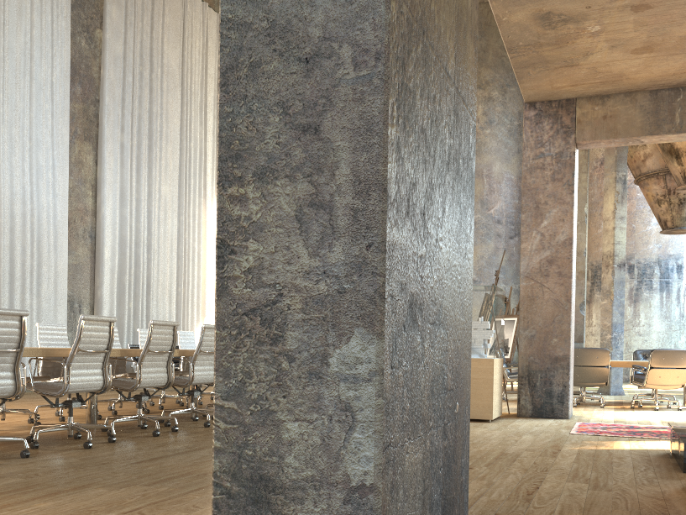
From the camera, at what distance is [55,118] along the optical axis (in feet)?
42.2

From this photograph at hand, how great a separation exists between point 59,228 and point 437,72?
11.7 meters

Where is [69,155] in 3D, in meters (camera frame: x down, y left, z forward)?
(-1.77, 4.84, 13.37)

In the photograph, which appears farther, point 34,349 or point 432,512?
point 34,349

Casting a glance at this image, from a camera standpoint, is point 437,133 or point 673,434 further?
point 673,434

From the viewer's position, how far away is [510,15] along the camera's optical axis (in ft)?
23.3

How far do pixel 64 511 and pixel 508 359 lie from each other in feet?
38.3

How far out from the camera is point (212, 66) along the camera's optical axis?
18.0m

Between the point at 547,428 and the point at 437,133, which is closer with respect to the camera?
the point at 437,133

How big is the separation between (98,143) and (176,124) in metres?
2.58

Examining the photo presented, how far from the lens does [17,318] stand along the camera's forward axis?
4964 mm

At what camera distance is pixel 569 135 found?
30.2 ft

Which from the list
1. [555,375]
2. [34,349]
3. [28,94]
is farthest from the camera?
[28,94]

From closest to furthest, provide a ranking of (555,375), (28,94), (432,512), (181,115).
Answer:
(432,512) < (555,375) < (28,94) < (181,115)

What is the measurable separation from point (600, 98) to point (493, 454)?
526 centimetres

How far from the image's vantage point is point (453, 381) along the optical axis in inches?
95.2

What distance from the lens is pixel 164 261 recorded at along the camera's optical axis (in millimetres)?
15664

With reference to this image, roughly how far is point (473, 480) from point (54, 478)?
251 centimetres

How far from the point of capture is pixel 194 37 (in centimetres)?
1723

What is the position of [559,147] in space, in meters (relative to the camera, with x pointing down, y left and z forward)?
(-1.30, -2.61, 9.22)

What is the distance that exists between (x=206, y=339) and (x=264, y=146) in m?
5.68

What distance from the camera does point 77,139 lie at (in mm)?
13609

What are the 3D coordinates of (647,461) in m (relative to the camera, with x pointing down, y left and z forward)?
(1.50, -2.26, 5.34)
